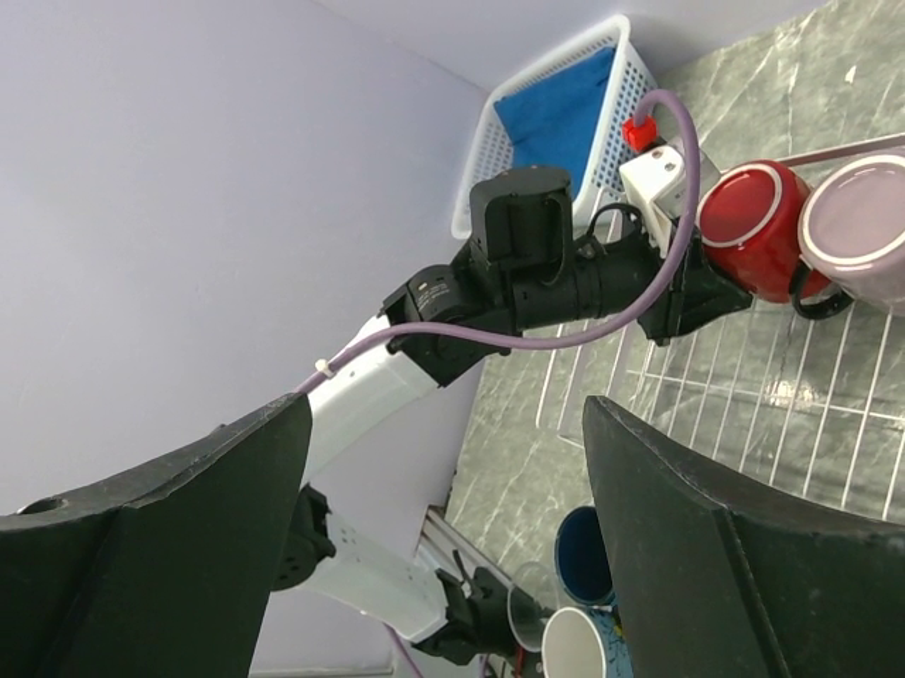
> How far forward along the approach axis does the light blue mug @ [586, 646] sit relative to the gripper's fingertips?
approx. 0.9 in
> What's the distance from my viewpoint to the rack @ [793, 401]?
approx. 18.7 in
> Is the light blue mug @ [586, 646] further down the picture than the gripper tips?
yes
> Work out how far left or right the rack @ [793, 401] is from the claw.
right 11.4 in
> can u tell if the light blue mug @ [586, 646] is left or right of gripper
right
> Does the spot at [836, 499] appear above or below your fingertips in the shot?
below
